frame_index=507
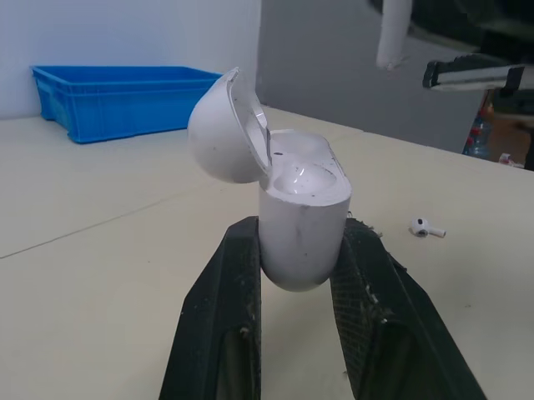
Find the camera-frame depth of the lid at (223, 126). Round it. That's 7 cm.
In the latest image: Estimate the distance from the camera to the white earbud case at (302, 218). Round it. Estimated at 7 cm.
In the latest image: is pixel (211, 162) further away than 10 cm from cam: no
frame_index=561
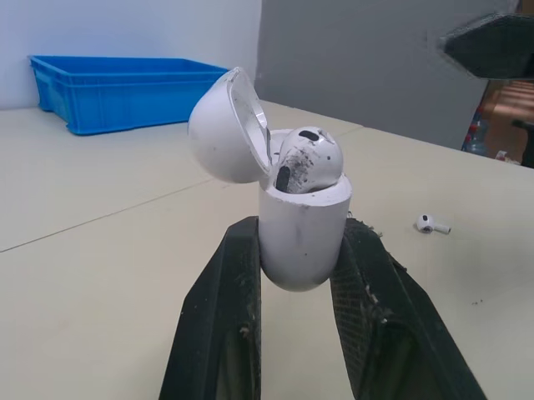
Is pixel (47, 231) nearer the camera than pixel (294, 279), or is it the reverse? Pixel (294, 279) is closer to the camera.
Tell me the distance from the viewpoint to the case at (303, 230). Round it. About 7 cm from the camera.
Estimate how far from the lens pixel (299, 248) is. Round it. I'd say 7 cm.
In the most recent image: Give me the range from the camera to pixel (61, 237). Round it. Close to 25 cm.
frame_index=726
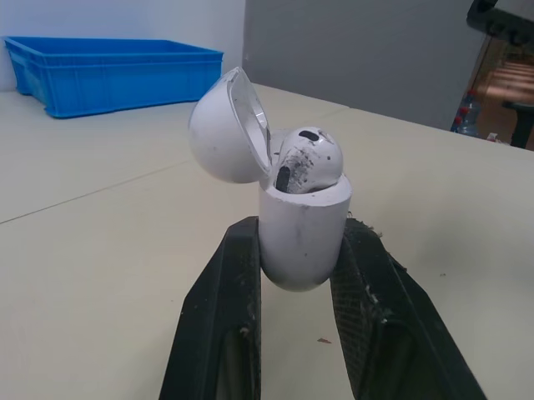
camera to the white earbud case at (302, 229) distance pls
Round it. Depth: 7 cm.
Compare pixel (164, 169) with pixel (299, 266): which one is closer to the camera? It's pixel (299, 266).
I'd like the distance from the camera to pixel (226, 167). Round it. The camera is 7 cm from pixel (226, 167).
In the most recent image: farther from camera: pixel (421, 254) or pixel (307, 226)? That's pixel (421, 254).
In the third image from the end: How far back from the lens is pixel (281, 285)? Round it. It's roughly 8 cm from the lens.
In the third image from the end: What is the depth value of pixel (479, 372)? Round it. Close to 18 cm.
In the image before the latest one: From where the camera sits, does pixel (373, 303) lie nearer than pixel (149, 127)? yes
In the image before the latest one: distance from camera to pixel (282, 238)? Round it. Its depth is about 7 cm.
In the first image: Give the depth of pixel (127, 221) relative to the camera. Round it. I'd say 29 cm.
